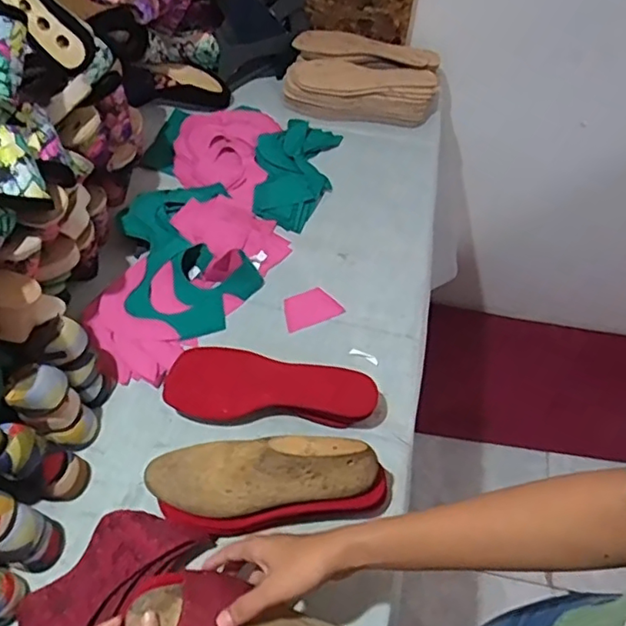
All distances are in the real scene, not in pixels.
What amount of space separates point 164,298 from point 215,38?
0.491 meters

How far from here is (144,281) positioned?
0.795m

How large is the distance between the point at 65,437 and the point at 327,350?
32.6 centimetres

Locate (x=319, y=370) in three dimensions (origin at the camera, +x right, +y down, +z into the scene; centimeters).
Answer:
(0.7, 6.7, 68.7)

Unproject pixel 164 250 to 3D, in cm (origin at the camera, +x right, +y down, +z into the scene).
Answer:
(-20.8, -8.8, 82.1)

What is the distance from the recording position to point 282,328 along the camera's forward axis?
77.8cm

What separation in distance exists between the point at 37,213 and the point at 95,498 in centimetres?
32.3

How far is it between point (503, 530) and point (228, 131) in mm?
752

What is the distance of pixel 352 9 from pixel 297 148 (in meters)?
0.293

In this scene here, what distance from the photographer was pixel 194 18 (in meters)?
1.006

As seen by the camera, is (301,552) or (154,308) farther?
(154,308)

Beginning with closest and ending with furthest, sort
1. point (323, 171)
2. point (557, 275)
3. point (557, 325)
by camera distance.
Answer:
point (323, 171) < point (557, 275) < point (557, 325)

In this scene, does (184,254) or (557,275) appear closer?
(184,254)

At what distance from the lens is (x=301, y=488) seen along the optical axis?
1.940ft

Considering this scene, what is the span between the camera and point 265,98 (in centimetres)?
101.8

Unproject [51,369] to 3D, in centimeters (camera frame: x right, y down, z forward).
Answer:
(-27.9, 6.0, 62.6)

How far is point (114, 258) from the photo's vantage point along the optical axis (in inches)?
33.74

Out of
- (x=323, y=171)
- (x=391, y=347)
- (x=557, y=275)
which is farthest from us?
(x=557, y=275)

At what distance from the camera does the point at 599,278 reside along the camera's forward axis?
1449 millimetres

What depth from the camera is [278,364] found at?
70.7 cm

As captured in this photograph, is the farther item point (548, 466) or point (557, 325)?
point (557, 325)

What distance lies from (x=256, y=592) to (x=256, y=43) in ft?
3.015

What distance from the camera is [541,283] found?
1512 mm
